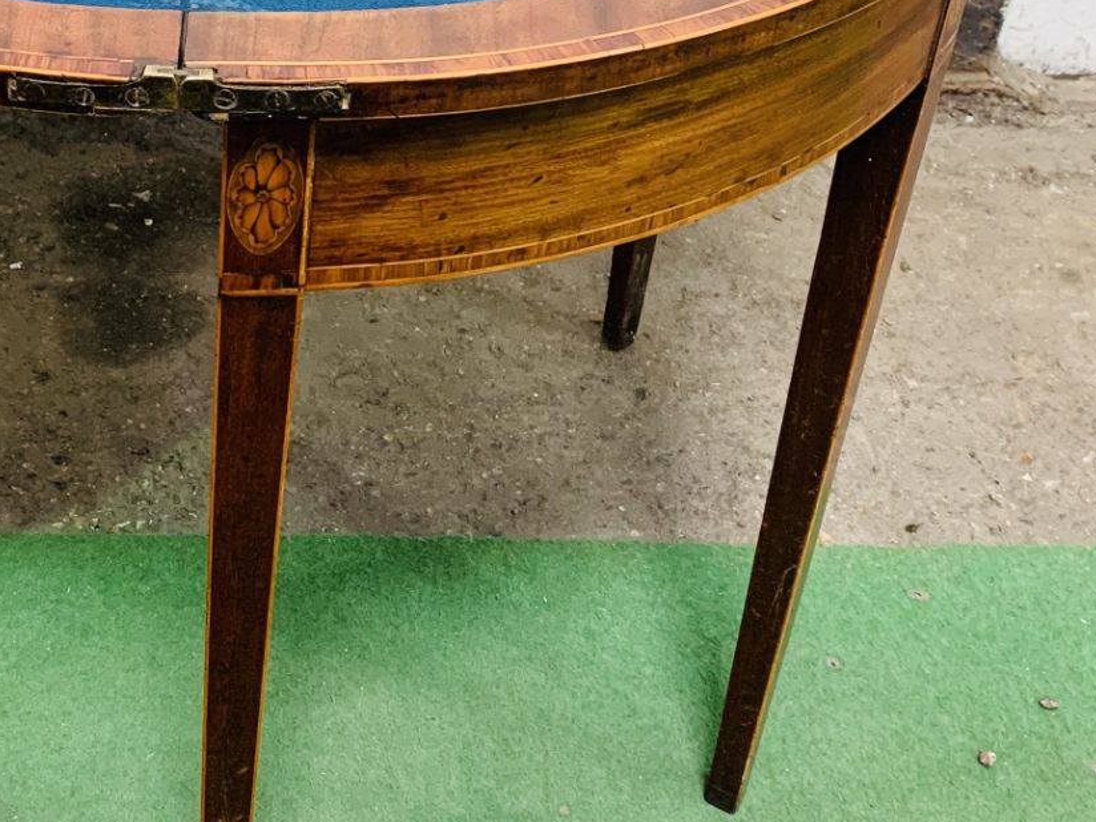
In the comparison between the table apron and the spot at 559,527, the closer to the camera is the table apron.
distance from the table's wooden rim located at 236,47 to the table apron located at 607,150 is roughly 0.2 m
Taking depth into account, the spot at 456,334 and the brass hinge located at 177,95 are 1.1 m apart.
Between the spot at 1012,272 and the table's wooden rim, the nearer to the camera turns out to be the table's wooden rim.
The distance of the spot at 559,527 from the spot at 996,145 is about 0.8 m.
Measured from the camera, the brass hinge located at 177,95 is 1.0 m away.
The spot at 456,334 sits 2.1 m from the camera.
